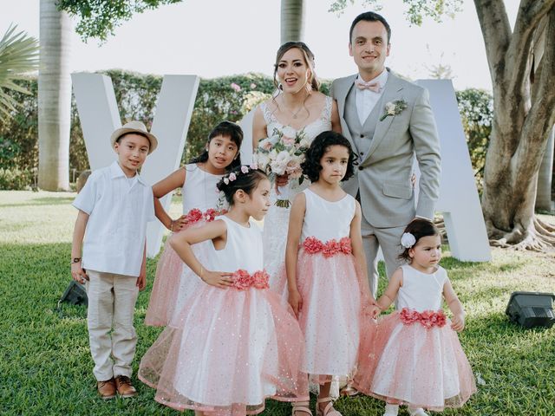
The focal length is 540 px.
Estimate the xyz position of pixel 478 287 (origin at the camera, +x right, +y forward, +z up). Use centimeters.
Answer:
(230, 613, -91)

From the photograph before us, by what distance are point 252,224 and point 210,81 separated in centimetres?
1185

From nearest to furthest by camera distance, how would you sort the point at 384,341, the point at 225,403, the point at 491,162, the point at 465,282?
the point at 225,403
the point at 384,341
the point at 465,282
the point at 491,162

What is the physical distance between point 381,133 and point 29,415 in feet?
8.80

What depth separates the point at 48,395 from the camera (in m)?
3.34

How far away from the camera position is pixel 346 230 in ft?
10.7

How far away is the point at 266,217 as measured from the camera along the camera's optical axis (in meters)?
3.62

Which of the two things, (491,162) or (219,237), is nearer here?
(219,237)

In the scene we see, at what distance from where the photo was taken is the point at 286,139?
348 cm

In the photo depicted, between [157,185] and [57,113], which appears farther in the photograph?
[57,113]

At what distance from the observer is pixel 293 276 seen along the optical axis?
322 cm

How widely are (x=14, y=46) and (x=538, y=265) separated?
884cm

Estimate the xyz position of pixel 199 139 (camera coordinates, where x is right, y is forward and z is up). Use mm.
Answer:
(-2105, 14375, 1849)

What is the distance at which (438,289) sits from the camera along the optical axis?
326 centimetres

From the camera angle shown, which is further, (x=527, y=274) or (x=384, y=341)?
(x=527, y=274)

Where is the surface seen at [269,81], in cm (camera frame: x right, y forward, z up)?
(-22, 1461, 344)

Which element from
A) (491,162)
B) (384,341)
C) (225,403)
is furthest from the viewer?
(491,162)

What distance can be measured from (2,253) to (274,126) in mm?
5070

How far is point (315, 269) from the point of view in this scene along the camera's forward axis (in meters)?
3.20

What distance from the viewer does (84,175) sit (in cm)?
446

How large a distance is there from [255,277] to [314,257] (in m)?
0.44

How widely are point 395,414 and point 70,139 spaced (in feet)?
43.7

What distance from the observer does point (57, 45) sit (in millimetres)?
13086
